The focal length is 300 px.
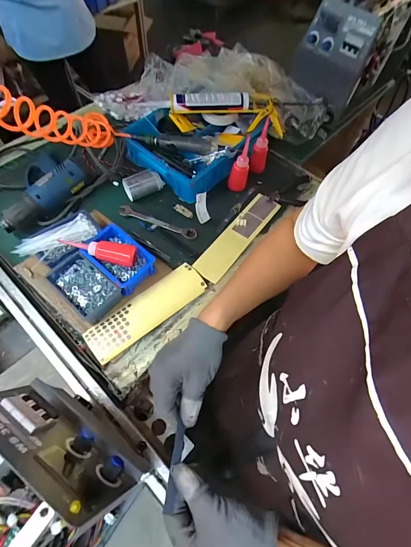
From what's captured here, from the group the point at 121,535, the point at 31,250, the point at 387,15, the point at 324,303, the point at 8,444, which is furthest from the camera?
the point at 387,15

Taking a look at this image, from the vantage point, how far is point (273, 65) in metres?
0.98

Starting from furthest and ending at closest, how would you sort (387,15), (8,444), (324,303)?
(387,15) → (8,444) → (324,303)

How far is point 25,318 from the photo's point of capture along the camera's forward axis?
0.67m

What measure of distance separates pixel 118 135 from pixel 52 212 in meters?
0.27

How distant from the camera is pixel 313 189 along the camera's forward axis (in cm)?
86.1

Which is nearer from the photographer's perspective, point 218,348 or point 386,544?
point 386,544

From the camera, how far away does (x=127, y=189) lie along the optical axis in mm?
777

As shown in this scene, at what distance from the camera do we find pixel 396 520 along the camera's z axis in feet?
0.56

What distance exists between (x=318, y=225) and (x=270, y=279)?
127 mm

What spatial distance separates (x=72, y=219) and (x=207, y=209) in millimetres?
327

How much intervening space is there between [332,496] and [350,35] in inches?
43.21

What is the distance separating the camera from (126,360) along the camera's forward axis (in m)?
0.61

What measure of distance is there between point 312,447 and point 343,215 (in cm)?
18.0

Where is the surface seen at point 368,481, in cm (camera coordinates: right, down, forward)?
(9.8, 12.5, 18.2)

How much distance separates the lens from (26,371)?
60.7 centimetres

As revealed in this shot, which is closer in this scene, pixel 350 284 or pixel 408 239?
pixel 408 239

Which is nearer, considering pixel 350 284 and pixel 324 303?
pixel 350 284

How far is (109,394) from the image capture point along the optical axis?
590 millimetres

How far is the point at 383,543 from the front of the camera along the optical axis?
0.586 feet

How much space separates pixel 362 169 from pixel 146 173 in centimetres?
62.2

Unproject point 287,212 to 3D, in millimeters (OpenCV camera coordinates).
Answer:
(225, -168, 810)

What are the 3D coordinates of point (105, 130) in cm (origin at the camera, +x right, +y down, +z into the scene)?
(-25.6, -36.8, 76.4)
